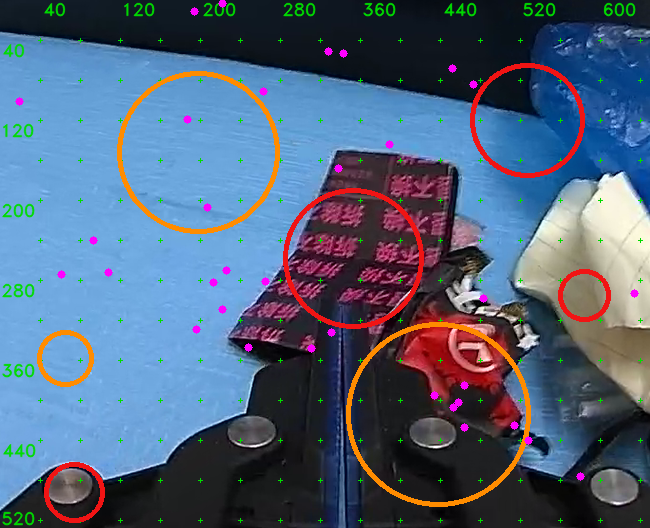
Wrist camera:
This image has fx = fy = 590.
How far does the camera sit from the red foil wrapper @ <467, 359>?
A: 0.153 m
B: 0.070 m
A: 0.153 m
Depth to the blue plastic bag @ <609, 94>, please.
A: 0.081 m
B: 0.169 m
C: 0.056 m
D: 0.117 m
B: 0.169 m
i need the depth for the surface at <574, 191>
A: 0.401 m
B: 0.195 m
B: 0.195 m
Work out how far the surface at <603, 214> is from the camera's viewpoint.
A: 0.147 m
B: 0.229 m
A: 0.147 m
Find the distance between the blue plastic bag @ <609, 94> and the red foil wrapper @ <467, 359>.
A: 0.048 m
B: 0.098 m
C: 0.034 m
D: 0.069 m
B: 0.098 m
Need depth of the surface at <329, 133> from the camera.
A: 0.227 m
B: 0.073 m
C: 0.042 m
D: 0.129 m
A: 0.227 m
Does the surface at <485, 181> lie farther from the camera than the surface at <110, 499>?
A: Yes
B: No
A: Yes
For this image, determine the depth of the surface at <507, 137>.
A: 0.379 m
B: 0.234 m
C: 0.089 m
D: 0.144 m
B: 0.234 m
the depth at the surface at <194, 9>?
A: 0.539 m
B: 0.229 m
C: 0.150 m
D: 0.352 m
B: 0.229 m
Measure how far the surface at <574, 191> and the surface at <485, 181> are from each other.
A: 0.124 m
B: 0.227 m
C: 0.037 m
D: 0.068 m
C: 0.037 m
